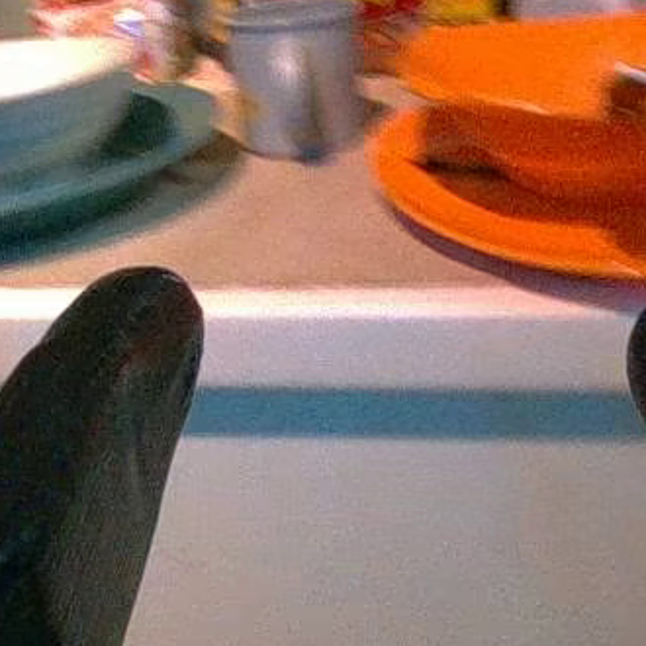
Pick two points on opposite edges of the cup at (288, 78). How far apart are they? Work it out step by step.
Physical size: about 6.4 cm
Edges: (237, 82), (357, 74)
Size in the image = sqrt((357 - 237)^2 + (82 - 74)^2) = 120 px
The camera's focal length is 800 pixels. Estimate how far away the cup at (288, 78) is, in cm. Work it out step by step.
Depth = focal length * physical size / size in the image = 800 * 6.4 / 120 = 42.7 cm
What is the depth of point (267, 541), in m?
0.339
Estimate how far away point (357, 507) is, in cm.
32.3
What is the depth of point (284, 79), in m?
0.411
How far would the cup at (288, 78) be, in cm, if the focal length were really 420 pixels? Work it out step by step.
Depth = focal length * physical size / size in the image = 420 * 6.4 / 120 = 22.4 cm
